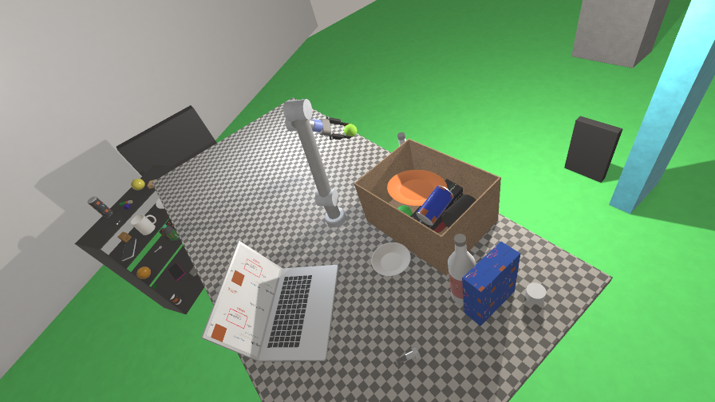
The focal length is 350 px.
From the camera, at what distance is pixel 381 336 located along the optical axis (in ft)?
3.567

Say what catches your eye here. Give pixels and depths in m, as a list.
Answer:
- cylinder (535, 293): 1.026 m
- can (435, 205): 1.106 m
- plate (390, 258): 1.268 m
- bottle (459, 267): 0.954 m

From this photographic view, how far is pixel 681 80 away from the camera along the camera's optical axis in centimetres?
151.2

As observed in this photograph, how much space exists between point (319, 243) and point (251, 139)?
993mm

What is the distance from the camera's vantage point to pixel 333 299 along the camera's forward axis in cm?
120.7

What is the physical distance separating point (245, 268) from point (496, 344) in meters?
0.837

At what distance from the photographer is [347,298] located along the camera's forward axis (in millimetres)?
1205

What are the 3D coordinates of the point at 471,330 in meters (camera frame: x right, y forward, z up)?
(0.338, 1.032, -0.386)

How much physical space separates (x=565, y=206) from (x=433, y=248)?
5.210ft

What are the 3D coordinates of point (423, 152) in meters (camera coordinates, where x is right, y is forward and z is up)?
(0.256, 1.349, 0.188)

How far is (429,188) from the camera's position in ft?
4.127

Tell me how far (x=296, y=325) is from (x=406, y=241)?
47.6 centimetres

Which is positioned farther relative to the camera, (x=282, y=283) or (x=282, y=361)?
(x=282, y=283)

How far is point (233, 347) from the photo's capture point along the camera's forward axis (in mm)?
1066

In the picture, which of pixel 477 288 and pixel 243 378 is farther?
pixel 243 378

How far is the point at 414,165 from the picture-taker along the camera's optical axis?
1455mm

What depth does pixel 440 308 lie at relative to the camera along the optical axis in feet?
3.614

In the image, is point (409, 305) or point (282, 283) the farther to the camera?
point (282, 283)
